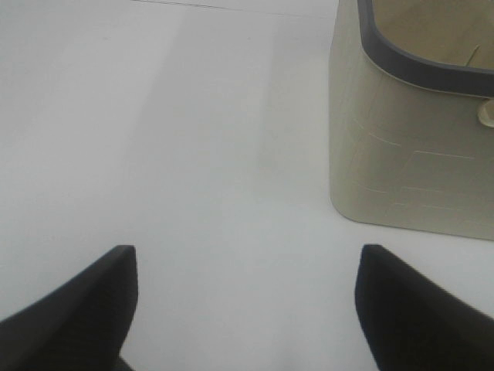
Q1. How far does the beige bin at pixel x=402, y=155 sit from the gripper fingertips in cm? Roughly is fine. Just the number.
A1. 25

